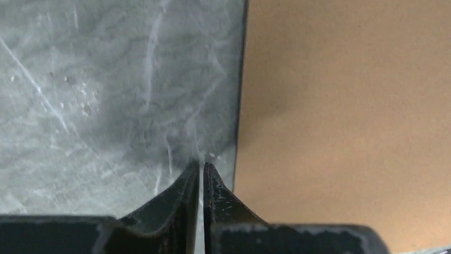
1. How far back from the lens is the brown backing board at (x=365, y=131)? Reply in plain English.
155 mm, roughly.
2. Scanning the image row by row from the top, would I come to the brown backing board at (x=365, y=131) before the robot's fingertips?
Yes.
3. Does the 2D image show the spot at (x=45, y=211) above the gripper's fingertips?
No.
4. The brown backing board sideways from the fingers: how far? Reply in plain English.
My estimate is 90 mm right.
